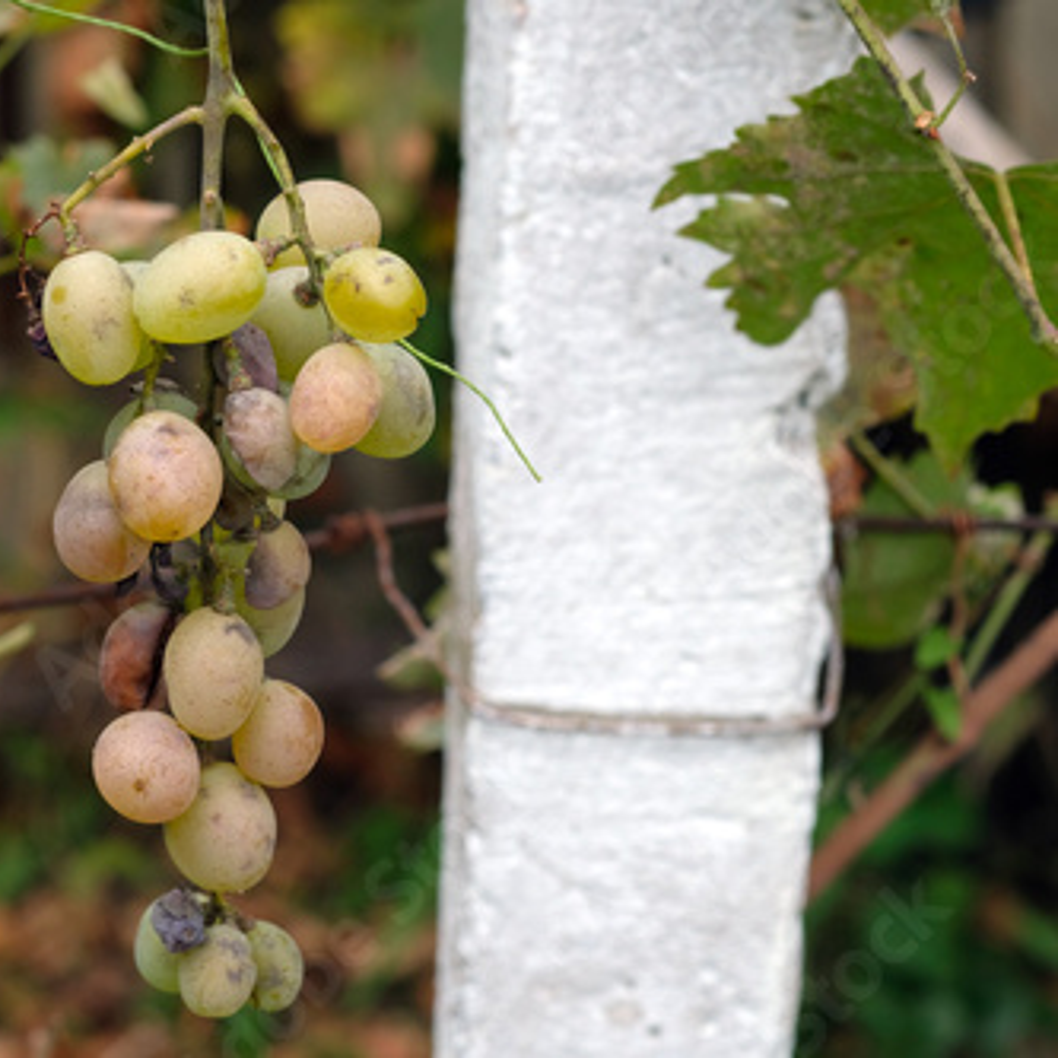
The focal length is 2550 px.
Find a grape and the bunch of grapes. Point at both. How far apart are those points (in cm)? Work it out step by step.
Grape: pixel (201, 287), depth ≈ 42.5 cm
Bunch of grapes: pixel (227, 538), depth ≈ 46.1 cm
Difference across the image ≈ 4.2 cm
Depth difference = 46.1 − 42.5 = 3.6 cm
Straight-line distance = √(difference across the image² + depth difference²) = √(4.2² + 3.6²) = 5.5 cm
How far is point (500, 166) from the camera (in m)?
0.66
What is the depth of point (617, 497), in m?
0.68
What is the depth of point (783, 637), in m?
0.69
